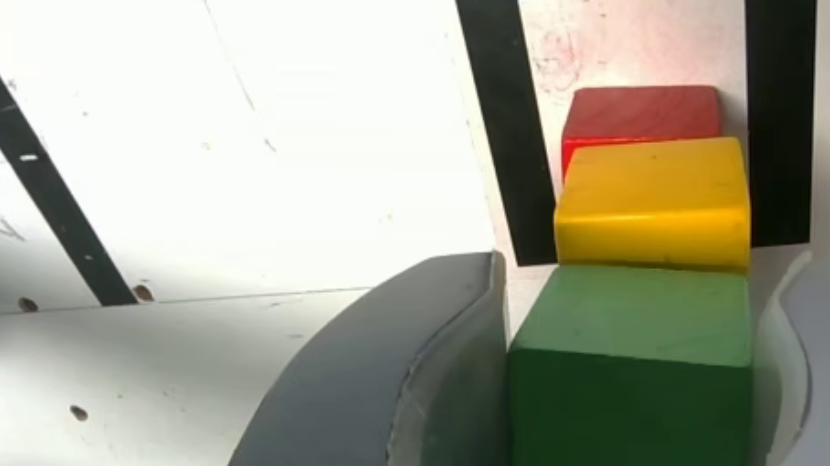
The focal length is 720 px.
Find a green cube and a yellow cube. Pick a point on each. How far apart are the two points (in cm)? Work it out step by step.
Green cube: at (629, 357), depth ≈ 11.0 cm
Yellow cube: at (662, 205), depth ≈ 14.5 cm
Gap in the image plane ≈ 3.2 cm
Depth gap = 14.5 − 11.0 = 3.5 cm
Distance = √(gap in the image plane² + depth gap²) = √(3.2² + 3.5²) = 4.7 cm
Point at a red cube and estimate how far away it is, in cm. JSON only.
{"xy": [609, 116], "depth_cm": 19.4}
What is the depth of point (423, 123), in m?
0.230
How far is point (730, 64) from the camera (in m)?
0.201
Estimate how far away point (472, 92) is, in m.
0.220
